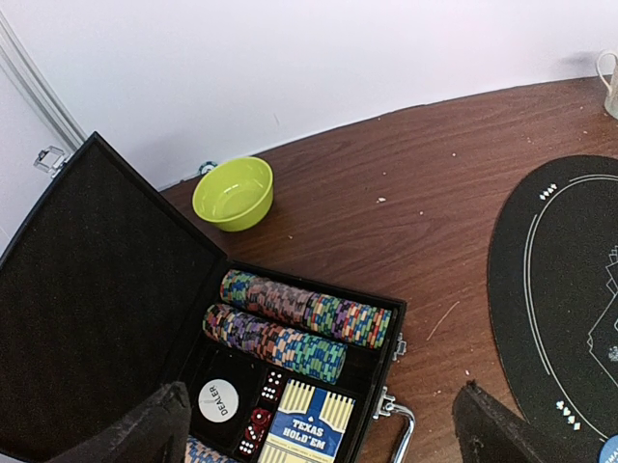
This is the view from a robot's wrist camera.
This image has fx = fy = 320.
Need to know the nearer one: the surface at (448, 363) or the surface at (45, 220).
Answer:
The surface at (45, 220)
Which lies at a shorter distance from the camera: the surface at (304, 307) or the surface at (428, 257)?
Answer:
The surface at (304, 307)
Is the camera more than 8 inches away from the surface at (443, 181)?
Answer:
Yep
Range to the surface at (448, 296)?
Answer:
12.9 inches
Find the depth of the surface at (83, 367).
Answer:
9.1 inches
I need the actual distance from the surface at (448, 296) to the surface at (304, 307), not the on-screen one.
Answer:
6.1 inches
